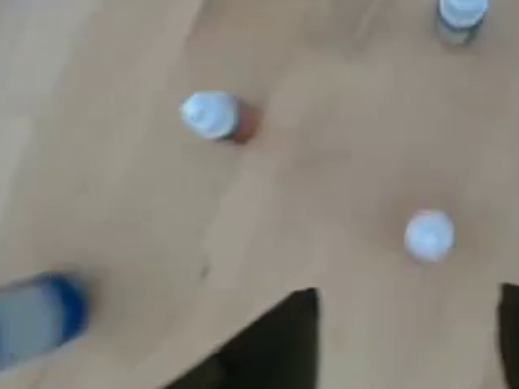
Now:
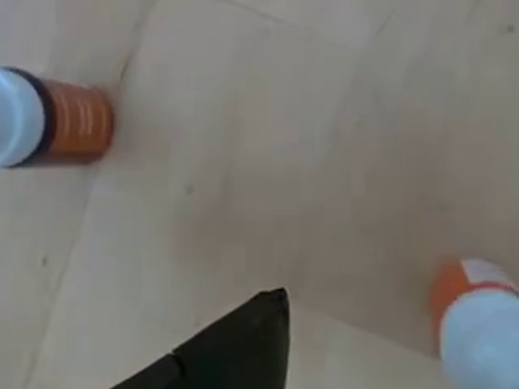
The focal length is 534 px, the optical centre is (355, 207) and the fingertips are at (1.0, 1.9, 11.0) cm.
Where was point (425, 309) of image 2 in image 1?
[400, 229]
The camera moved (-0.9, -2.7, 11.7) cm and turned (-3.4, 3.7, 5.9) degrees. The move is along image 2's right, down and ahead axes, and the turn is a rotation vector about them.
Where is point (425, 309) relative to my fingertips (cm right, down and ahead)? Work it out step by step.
Match in image 1: (400, 229)
Lens distortion: small
Corrected for the turn = (400, 229) rotated by (3.4, -3.7, -5.9) degrees = (366, 194)
Shift in y = 194 - 309 = -115 px
Pixels from centre = 194 - 207 = -13 px
Depth = (focal length * move down - pixels from centre * move ahead) / shift = (534 * (-2.7) - (-13) * 11.7) / (-115) = (-1441.8 - (-152.1)) / (-115) = -1289.7 / (-115) = 11.2 cm
Right of the camera = (x - centre x) * depth / focal length = (425 - 355) * 11.2 / 534 = 1.5 cm
Down from the camera = (y - centre y) * depth / focal length = (309 - 207) * 11.2 / 534 = 2.1 cm
From the fingertips = (right, down, depth) - fingertips = (1.5, 2.1, 11.2) - (1.0, 1.9, 11.0) = (0.5, 0.2, 0.2) cm
Between the fingers? yes
